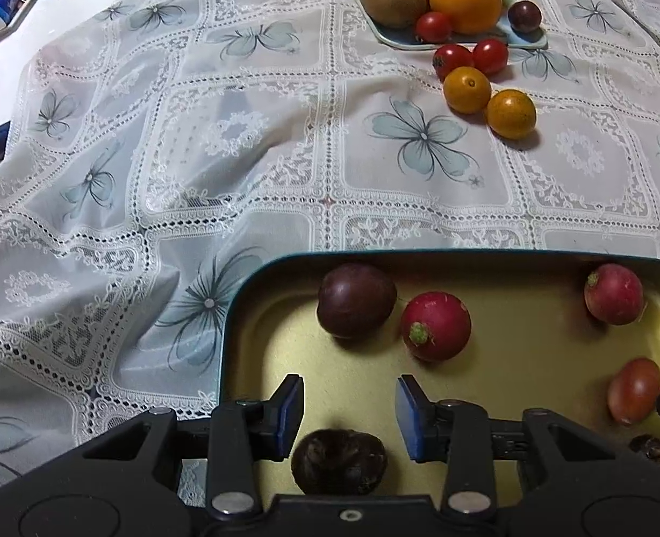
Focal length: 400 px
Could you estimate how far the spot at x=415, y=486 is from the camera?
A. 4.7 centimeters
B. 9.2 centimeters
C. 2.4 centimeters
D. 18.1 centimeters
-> D
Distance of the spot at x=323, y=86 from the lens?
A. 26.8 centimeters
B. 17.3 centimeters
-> A
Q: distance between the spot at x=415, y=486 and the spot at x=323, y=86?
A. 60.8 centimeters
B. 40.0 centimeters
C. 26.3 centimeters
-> C
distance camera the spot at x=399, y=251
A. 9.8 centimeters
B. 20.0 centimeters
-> B
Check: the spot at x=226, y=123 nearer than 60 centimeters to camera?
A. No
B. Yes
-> B
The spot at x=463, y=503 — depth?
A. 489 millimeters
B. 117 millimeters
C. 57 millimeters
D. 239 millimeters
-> C
